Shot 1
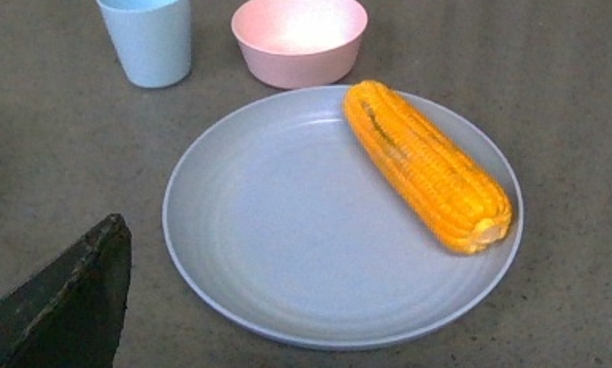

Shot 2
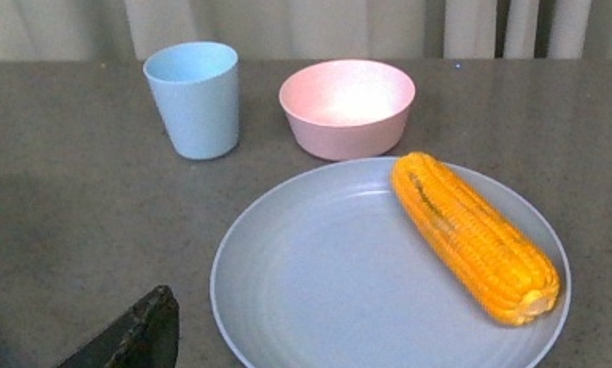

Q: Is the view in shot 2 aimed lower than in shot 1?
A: No
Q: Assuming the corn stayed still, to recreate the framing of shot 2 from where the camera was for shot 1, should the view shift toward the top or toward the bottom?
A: Toward the top
